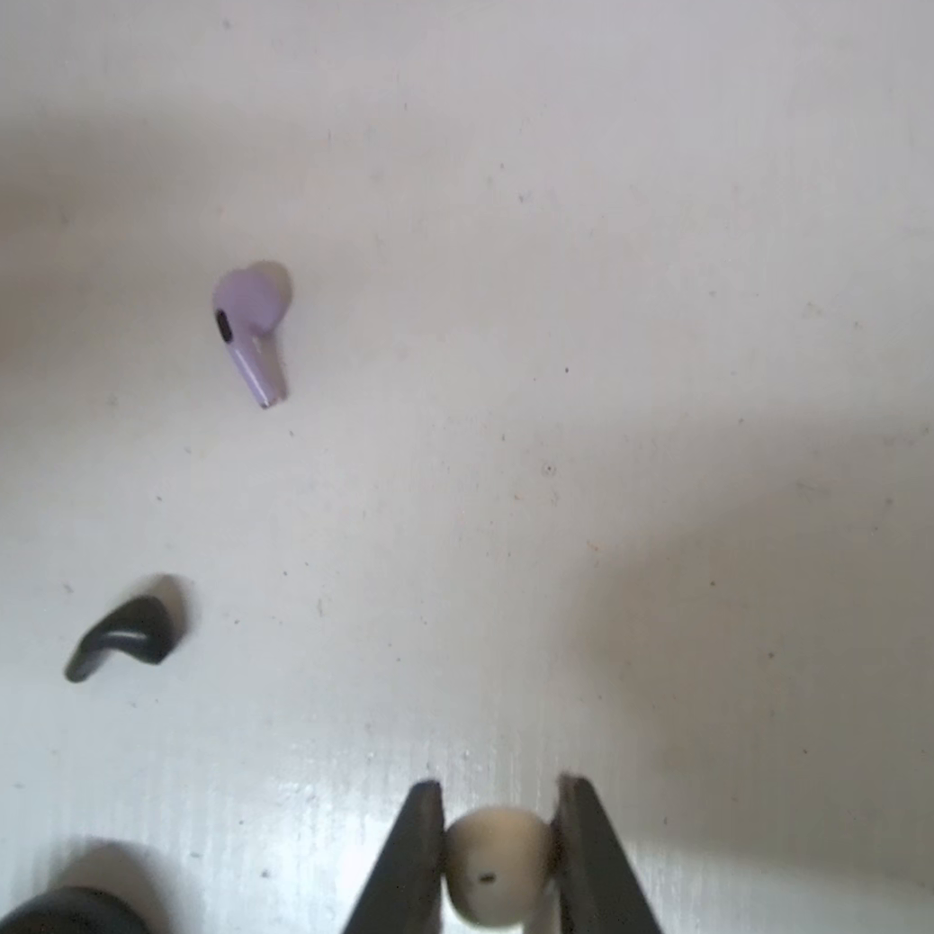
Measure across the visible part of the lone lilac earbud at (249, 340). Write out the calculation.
Physical size ~ 2.9 cm
Endpoints: (247, 383), (253, 264)
Size in pixels = sqrt((253 - 247)**2 + (383 - 264)**2) = 119 px
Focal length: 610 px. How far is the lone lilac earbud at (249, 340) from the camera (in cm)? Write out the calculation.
Depth = focal length * physical size / size in pixels = 610 * 2.9 / 119 = 14.9 cm
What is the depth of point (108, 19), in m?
0.180
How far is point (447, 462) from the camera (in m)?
0.147
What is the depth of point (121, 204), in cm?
17.1
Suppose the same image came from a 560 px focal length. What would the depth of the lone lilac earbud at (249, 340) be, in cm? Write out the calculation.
Depth = focal length * physical size / size in pixels = 560 * 2.9 / 119 = 13.6 cm
